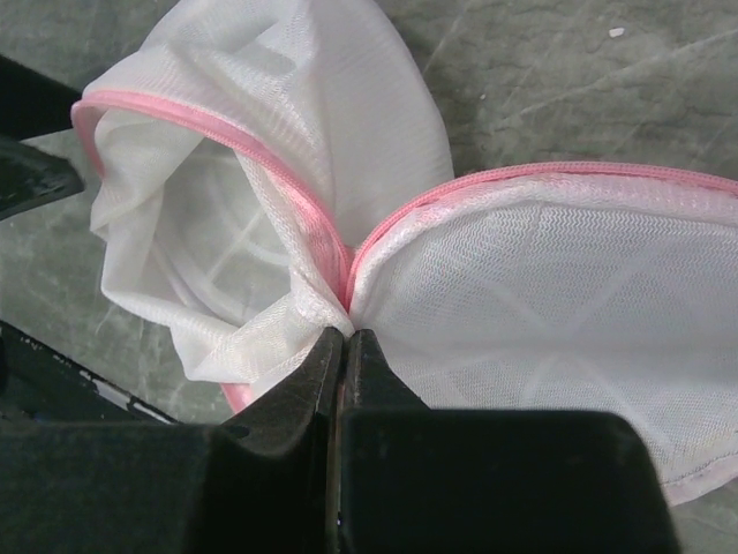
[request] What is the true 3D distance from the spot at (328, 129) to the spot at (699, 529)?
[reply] 206 millimeters.
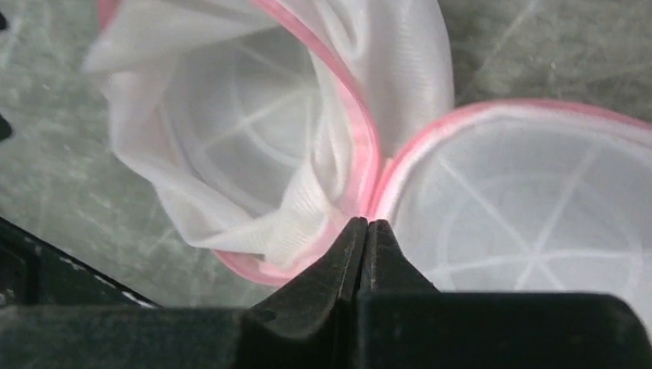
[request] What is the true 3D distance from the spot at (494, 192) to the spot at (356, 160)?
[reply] 63 millimeters.
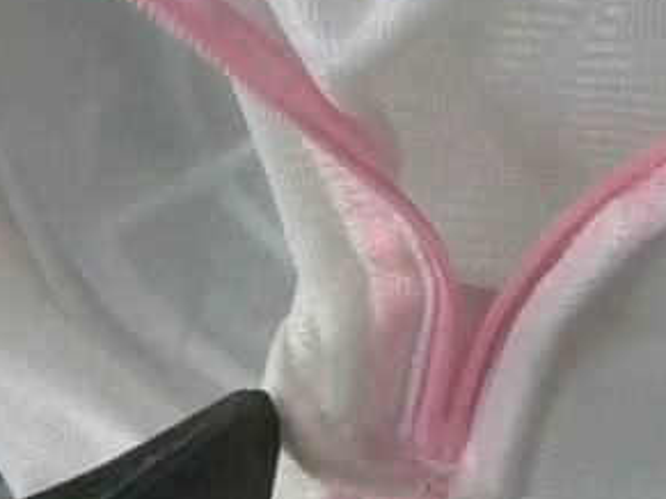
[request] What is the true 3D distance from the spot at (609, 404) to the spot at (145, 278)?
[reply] 114 millimeters.
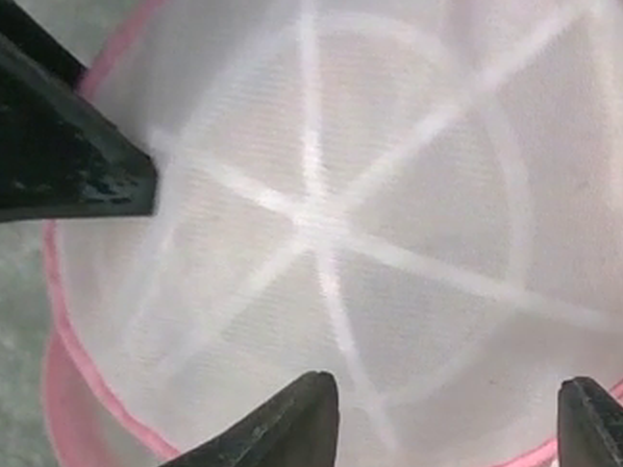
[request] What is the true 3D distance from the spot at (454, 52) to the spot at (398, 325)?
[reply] 58 millimeters.
